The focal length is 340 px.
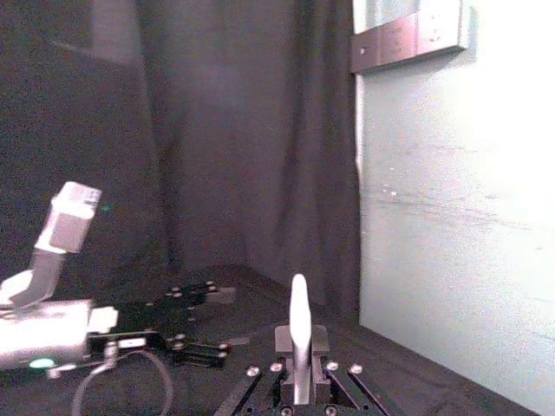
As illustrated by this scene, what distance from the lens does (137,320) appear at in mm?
329

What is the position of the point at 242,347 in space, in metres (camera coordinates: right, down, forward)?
(-0.051, 0.203, 0.495)

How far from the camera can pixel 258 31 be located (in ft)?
2.307

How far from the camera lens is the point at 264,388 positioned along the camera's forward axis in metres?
0.113

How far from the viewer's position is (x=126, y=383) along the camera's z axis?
418 millimetres

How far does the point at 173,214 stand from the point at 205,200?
7.1cm

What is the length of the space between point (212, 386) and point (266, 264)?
0.414 m

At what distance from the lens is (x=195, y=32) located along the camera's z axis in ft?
2.167

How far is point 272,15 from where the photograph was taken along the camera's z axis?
2.310ft

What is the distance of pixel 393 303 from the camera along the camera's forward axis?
0.873 metres

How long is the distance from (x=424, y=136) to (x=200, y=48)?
49.0 centimetres

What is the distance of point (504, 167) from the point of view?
1.995 ft

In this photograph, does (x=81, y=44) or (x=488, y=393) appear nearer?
(x=488, y=393)

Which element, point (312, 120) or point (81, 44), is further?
point (312, 120)

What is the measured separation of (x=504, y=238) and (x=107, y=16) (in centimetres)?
82.5

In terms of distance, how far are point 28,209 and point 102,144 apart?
0.171 meters

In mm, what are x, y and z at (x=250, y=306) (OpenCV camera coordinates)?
(-48, 175, 611)

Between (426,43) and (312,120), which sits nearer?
(426,43)

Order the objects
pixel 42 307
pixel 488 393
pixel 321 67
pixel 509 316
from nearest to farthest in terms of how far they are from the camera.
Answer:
pixel 42 307 < pixel 488 393 < pixel 509 316 < pixel 321 67

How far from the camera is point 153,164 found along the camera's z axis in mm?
674

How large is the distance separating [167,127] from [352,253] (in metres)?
0.555

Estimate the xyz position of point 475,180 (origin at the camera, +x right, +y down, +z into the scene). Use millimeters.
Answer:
(381, -54, 651)

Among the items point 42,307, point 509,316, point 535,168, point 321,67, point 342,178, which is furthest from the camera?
point 342,178
